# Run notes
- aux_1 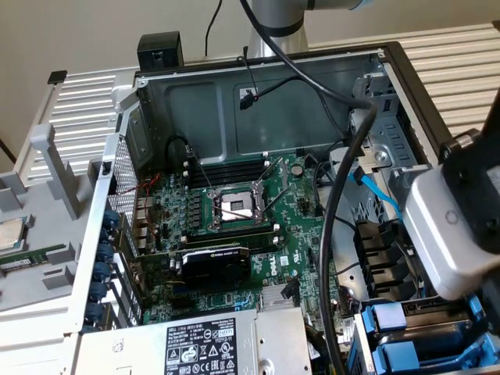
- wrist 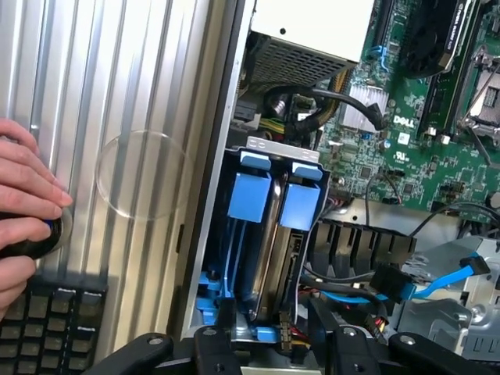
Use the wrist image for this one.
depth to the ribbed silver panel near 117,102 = 12.0 inches.
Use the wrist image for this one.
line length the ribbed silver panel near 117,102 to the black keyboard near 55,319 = 8.6 inches.
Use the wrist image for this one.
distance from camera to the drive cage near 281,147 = 6.9 inches.
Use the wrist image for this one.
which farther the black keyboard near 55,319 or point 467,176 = Point 467,176.
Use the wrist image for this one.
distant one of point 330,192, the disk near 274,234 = Point 330,192.
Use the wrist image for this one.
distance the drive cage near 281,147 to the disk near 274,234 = 2.1 inches.
